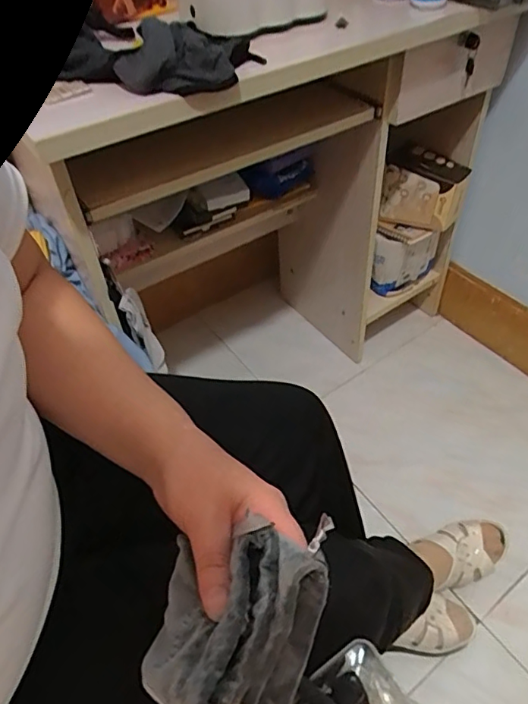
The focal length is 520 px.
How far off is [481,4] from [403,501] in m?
0.85

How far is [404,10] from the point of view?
2.406ft

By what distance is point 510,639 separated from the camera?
840mm

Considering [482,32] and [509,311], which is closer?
[482,32]

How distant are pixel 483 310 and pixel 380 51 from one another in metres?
0.73

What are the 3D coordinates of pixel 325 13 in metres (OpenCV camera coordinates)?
(0.085, -0.472, 0.698)

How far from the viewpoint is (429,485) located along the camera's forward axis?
3.400 feet

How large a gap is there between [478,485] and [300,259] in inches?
24.16

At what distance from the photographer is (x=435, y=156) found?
103.2cm

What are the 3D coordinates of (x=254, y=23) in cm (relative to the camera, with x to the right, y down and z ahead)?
(-1.2, -42.0, 64.1)

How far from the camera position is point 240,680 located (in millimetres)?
248

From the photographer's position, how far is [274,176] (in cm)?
94.6

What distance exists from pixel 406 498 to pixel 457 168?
65.1 cm

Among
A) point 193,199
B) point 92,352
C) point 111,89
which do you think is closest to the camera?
point 92,352

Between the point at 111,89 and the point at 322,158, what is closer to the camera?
the point at 111,89

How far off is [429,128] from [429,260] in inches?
11.94

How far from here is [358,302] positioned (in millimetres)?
1132

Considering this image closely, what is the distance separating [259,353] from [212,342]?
12.7 centimetres

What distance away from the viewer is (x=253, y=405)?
610 millimetres

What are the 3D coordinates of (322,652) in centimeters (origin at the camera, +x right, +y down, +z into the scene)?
(4.5, 22.9, 41.1)

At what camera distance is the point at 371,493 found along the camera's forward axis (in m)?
1.03

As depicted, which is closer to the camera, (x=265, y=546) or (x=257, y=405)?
(x=265, y=546)

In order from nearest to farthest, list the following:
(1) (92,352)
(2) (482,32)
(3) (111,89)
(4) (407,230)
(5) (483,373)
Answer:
(1) (92,352), (3) (111,89), (2) (482,32), (4) (407,230), (5) (483,373)
